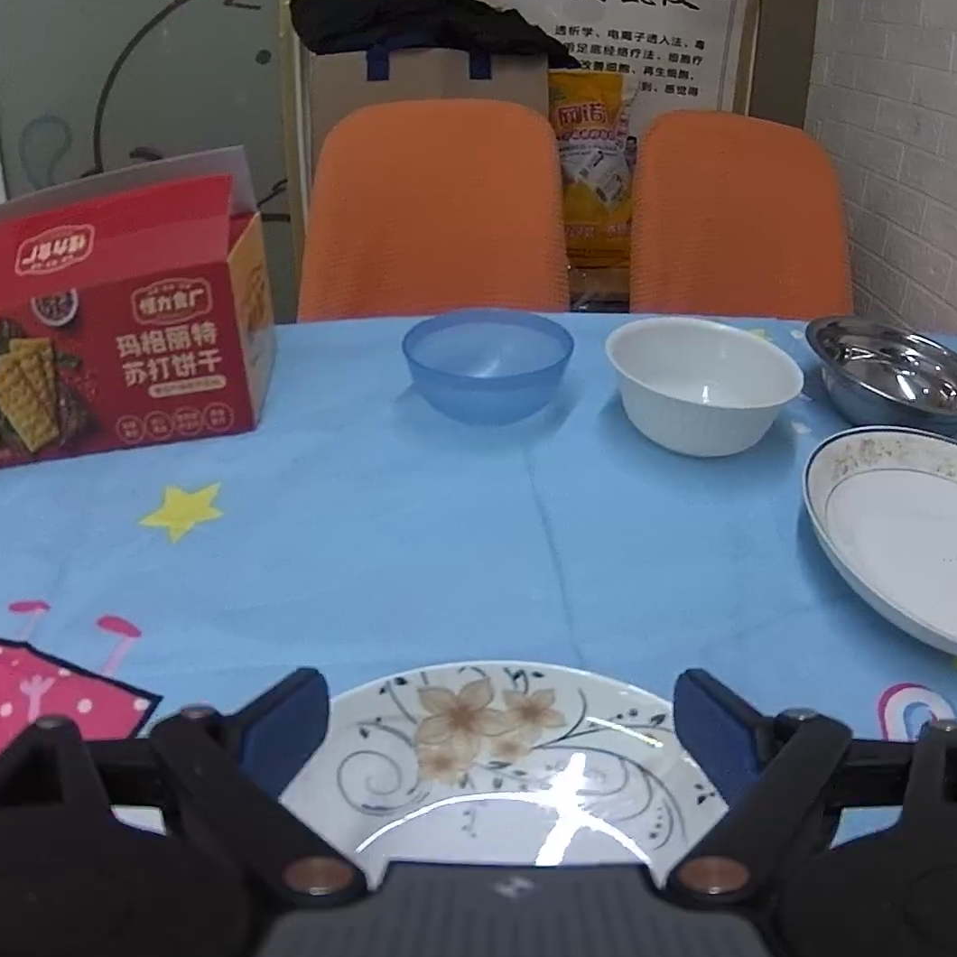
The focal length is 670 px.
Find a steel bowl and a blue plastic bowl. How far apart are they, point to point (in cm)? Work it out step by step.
Steel bowl: pixel (937, 377), depth ≈ 40.7 cm
Blue plastic bowl: pixel (506, 353), depth ≈ 42.1 cm
Gap across the image ≈ 30.6 cm
Depth gap = 42.1 − 40.7 = 1.4 cm
Straight-line distance = √(gap across the image² + depth gap²) = √(30.6² + 1.4²) = 30.6 cm
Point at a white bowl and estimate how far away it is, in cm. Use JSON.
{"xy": [716, 410], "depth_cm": 32.0}
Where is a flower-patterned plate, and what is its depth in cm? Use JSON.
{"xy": [480, 760], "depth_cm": 20.6}
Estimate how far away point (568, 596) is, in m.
0.280
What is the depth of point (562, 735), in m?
0.208
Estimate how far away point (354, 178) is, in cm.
80.3
